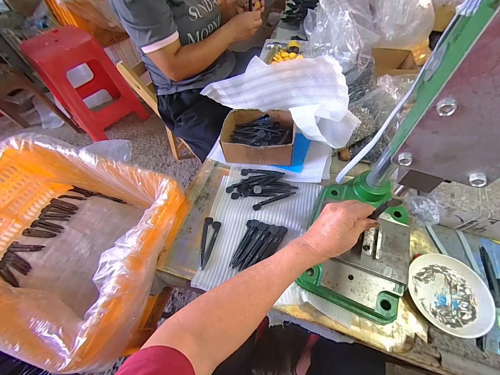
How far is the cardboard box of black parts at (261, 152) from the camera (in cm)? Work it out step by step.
Edge pixels: (219, 138), (293, 138)
True size: about 17.6 cm
Size in pixels = 293 - 219 = 74 px
Focal length: about 220 px
Distance from the camera = focal length * true size / size in pixels = 220 * 17.6 / 74 = 52.3 cm
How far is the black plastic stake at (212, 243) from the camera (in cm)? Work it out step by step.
Edge pixels: (217, 221), (201, 269)
True size: about 9.8 cm
Size in pixels = sqrt((217 - 201)^2 + (269 - 221)^2) = 51 px
Distance from the camera = focal length * true size / size in pixels = 220 * 9.8 / 51 = 42.3 cm
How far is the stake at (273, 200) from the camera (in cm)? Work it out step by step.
Edge pixels: (252, 209), (293, 191)
True size: about 9.6 cm
Size in pixels = sqrt((293 - 252)^2 + (209 - 191)^2) = 45 px
Distance from the camera = focal length * true size / size in pixels = 220 * 9.6 / 45 = 46.9 cm
